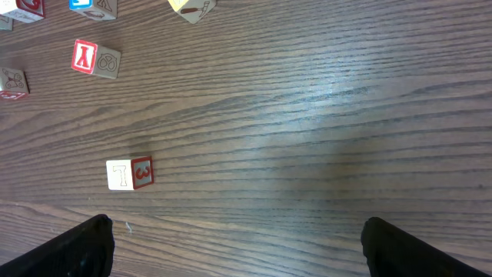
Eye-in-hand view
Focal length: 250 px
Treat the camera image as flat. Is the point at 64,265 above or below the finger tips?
below

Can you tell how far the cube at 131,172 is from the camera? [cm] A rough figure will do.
23

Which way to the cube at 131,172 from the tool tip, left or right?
left

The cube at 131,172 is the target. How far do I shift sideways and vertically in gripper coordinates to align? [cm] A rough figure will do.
left 11, down 6

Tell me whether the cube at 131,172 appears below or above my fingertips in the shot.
above

